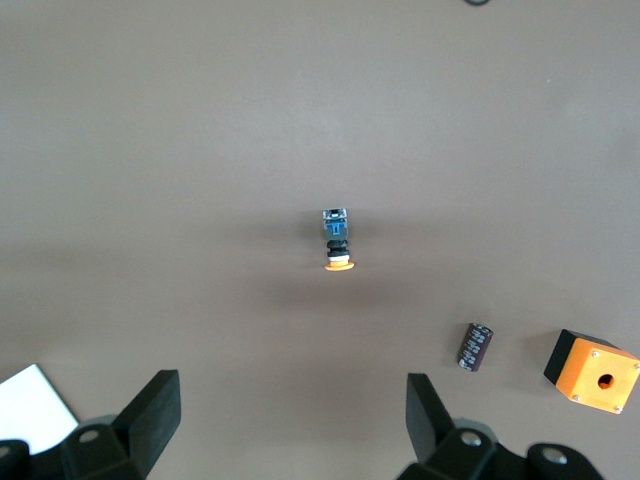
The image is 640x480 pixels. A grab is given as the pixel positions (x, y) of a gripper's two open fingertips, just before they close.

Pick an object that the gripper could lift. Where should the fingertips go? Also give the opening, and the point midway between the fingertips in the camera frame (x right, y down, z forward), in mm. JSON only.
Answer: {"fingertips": [[319, 238], [354, 236]], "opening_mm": 47, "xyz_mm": [19, -5, 525]}

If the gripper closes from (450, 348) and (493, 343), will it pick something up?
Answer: Yes

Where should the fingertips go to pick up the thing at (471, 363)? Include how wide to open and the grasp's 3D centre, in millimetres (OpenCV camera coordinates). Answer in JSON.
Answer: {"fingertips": [[445, 354], [498, 335]], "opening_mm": 79, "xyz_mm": [214, 148, 551]}

